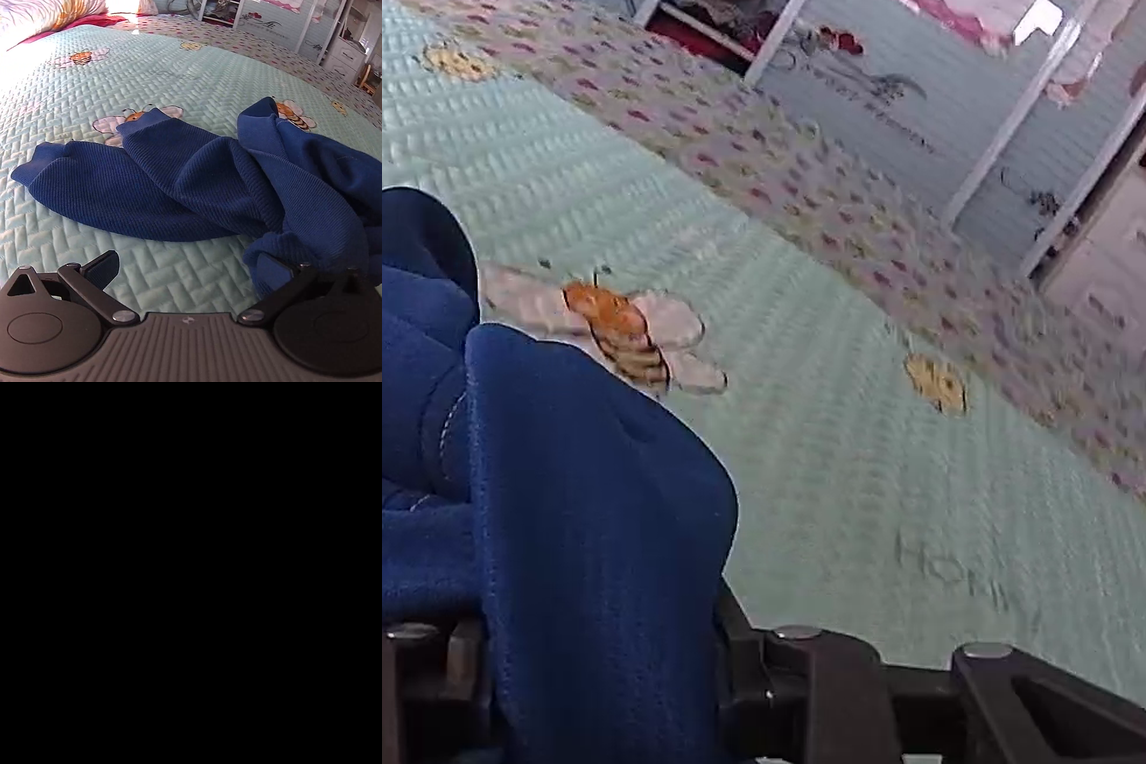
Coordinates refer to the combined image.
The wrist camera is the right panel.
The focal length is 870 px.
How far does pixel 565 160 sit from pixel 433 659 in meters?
0.698

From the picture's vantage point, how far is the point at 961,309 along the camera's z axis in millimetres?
1110

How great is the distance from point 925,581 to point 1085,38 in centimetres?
204.5

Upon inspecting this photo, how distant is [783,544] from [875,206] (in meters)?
0.919

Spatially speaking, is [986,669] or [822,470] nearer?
[986,669]

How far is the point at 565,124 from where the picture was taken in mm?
822

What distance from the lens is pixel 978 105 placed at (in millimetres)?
2223

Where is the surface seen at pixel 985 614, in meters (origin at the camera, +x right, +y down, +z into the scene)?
(0.141, 0.142, 0.518)

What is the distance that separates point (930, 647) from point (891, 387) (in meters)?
0.319

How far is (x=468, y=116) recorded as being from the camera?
70.1 centimetres

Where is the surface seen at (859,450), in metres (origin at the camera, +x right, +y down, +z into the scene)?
(0.067, 0.047, 0.602)

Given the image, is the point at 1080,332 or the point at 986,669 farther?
the point at 1080,332

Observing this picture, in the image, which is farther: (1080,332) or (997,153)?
(997,153)

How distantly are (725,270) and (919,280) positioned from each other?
0.438 m

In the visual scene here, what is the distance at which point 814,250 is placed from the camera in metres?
0.953

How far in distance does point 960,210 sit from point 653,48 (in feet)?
3.762

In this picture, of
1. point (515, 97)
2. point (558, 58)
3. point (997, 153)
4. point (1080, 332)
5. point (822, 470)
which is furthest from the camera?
point (997, 153)

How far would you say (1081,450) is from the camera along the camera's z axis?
943mm

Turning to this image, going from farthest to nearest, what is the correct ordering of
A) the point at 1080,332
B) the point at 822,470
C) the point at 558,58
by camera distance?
the point at 1080,332 > the point at 558,58 > the point at 822,470

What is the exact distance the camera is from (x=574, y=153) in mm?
766

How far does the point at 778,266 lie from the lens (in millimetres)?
813

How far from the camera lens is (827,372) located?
67.8 cm

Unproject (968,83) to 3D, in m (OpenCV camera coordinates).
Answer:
(0.569, -0.792, 2.210)
